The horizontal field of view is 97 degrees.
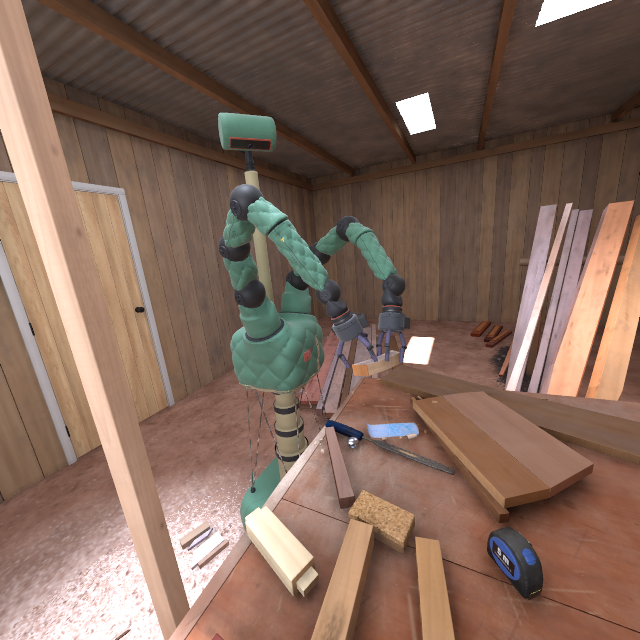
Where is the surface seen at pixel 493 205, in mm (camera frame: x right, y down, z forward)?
(2612, -1724, 4218)

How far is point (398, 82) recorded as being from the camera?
240.1cm

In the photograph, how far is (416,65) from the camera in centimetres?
219.3

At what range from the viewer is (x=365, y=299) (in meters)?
5.478

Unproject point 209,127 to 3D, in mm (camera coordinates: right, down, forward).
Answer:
(-1144, -1993, 2901)

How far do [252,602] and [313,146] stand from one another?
4094 mm

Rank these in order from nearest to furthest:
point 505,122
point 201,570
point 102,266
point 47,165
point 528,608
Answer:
point 528,608
point 47,165
point 201,570
point 102,266
point 505,122

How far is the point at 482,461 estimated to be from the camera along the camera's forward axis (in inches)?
24.04

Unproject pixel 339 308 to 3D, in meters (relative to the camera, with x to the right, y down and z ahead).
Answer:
(0.056, -0.033, 0.809)

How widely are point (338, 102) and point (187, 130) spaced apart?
158.8 centimetres

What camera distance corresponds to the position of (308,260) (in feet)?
2.571

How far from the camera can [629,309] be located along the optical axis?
184.7 cm

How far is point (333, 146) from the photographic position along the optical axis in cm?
378.2

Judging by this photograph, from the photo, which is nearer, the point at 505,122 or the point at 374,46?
the point at 374,46

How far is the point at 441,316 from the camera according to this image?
4946mm

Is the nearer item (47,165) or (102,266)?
(47,165)

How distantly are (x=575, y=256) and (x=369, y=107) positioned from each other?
2331 millimetres

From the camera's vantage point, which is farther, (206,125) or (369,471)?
(206,125)

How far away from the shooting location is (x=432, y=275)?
4838 mm

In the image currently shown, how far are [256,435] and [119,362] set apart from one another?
5.922 ft

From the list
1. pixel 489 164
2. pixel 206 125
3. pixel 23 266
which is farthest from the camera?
pixel 489 164

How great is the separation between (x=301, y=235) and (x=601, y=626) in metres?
5.143

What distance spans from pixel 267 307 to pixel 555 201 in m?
4.753
